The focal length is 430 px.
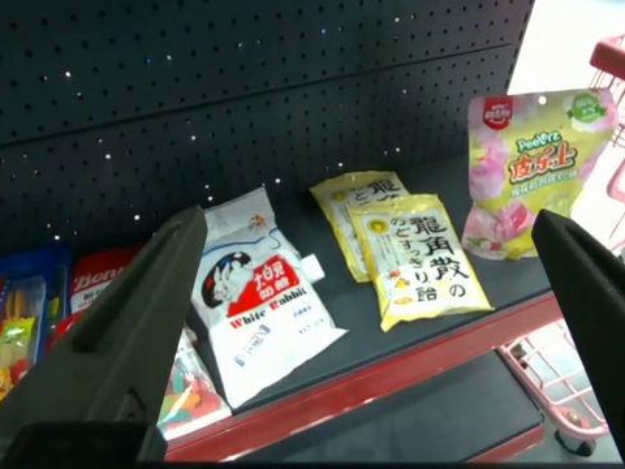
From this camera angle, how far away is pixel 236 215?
52.6 cm

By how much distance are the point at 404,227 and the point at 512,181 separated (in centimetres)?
14.1

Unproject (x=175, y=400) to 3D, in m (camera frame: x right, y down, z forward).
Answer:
(-0.130, 0.158, 0.410)

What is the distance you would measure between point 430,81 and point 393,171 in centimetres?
14.4

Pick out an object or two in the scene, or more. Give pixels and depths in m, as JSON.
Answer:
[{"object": "white candy bag", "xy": [250, 300], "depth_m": 0.462}, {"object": "pink-green pouch", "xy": [537, 149], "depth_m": 0.457}]

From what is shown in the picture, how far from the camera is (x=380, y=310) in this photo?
487mm

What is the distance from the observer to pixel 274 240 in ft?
1.660

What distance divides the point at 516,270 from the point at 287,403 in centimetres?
32.4

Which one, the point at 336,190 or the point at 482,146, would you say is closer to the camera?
the point at 482,146

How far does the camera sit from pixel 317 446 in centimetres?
76.2

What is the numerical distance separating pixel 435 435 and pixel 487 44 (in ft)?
2.191

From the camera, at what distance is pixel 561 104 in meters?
0.451

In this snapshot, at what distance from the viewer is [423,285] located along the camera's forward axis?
483 mm

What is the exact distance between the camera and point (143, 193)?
554mm

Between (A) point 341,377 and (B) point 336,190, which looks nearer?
(A) point 341,377

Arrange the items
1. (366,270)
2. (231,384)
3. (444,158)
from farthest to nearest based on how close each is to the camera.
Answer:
(444,158) → (366,270) → (231,384)

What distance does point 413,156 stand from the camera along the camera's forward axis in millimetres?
671

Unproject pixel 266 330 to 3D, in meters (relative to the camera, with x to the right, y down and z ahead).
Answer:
(-0.048, 0.100, 0.446)
